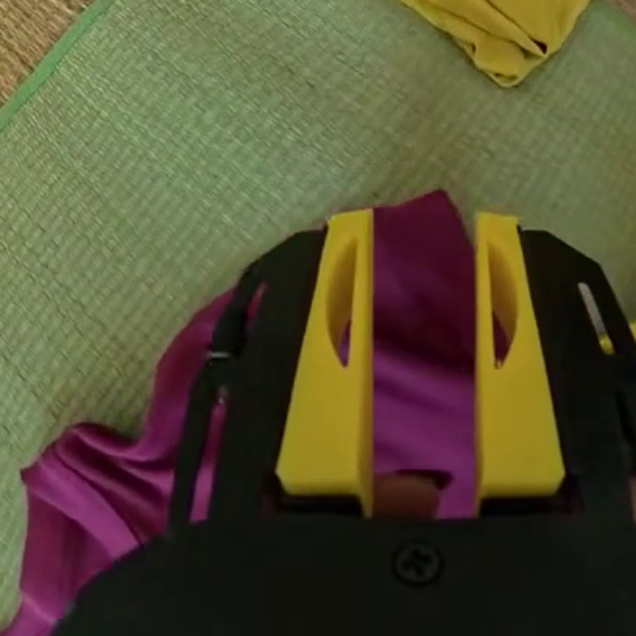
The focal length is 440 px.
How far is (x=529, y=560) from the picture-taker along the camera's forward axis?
0.049 metres

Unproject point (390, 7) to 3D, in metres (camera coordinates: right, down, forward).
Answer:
(0.038, -0.193, 0.226)

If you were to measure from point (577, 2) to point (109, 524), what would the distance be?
1.375ft

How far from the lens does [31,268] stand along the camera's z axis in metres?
0.232

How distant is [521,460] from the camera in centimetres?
6.5

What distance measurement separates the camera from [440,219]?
207 mm

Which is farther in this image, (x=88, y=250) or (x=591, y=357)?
(x=88, y=250)

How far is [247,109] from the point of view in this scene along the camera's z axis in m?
0.227

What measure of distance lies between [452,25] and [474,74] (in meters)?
0.033

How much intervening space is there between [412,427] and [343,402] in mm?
134

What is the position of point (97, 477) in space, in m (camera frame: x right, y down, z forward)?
(-0.110, 0.080, 0.201)

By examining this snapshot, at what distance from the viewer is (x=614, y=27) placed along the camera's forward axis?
0.721 feet

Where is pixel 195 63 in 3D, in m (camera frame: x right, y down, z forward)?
(-0.080, -0.146, 0.230)

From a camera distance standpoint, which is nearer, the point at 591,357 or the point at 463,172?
the point at 591,357

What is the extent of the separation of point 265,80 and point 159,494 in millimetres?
227

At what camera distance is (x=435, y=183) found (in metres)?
0.220

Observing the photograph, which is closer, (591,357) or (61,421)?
(591,357)

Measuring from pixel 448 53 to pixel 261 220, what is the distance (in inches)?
5.95

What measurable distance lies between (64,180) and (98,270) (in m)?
0.060

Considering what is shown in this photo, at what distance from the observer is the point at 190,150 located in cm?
22.8

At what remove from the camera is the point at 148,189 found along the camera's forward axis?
0.752 feet
